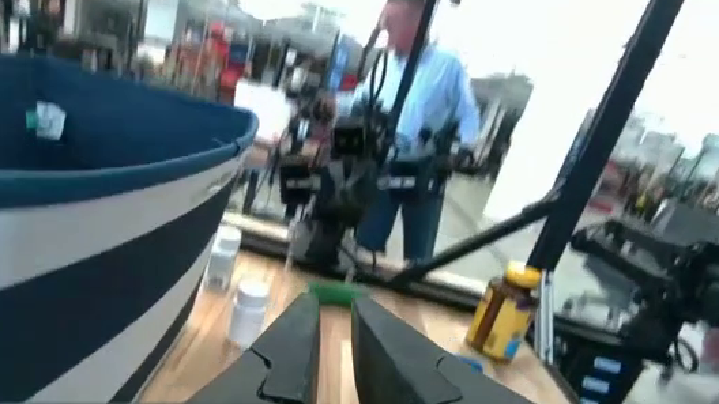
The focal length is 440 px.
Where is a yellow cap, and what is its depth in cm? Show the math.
Location: (522, 274)
Edges: (507, 269), (538, 282)
Span in pixels = √((538 − 507)² + (282 − 269)²) = 34 px
Actual span ≈ 4.5 cm
Distance from the camera = focal length × actual span / span in pixels = 440 × 4.5 / 34 = 58.2 cm
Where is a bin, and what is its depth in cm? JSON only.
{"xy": [38, 236], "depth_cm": 14.3}
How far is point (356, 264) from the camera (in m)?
0.795
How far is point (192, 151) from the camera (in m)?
0.449
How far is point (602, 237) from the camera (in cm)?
94.2
